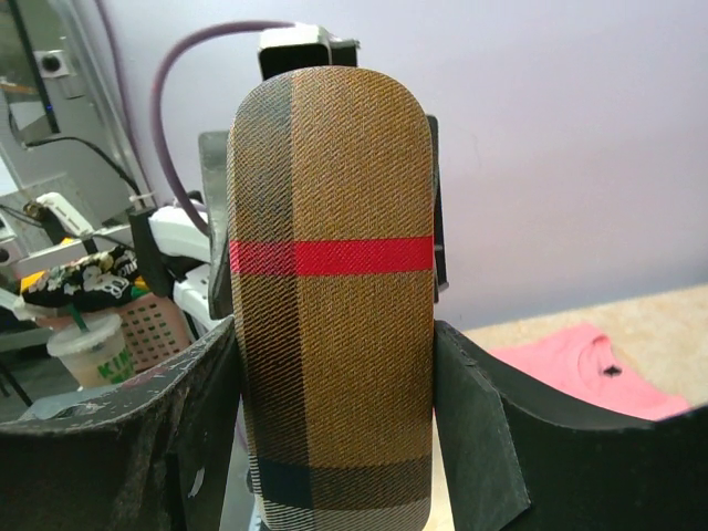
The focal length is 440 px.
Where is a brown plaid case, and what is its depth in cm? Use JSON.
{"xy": [330, 157], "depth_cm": 11.5}
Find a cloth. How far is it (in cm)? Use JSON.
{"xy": [573, 360], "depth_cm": 62.6}
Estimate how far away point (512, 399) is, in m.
0.081
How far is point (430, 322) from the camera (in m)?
0.129
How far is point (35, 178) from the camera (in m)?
2.429
